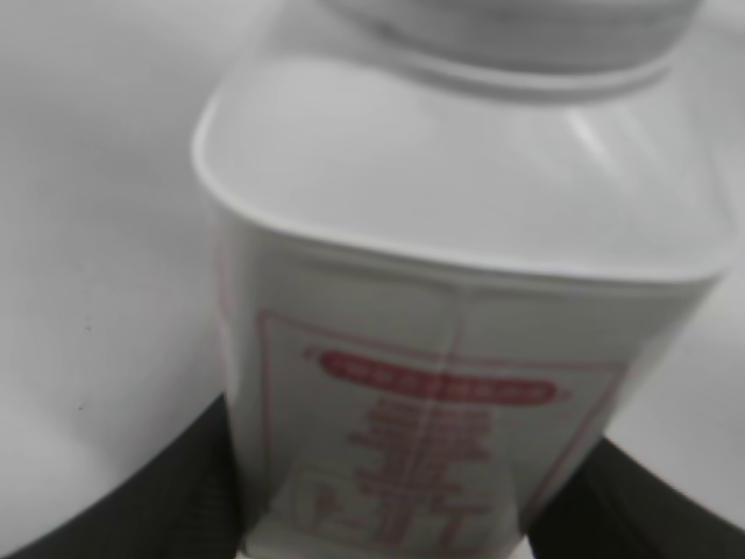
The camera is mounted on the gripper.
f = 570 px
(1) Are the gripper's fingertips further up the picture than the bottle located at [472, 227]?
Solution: no
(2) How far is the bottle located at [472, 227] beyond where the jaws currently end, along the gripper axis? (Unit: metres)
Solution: 0.067 m
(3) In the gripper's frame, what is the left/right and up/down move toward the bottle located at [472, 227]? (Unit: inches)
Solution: right by 1.1 in, up by 0.9 in
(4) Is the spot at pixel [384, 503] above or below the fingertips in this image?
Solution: below
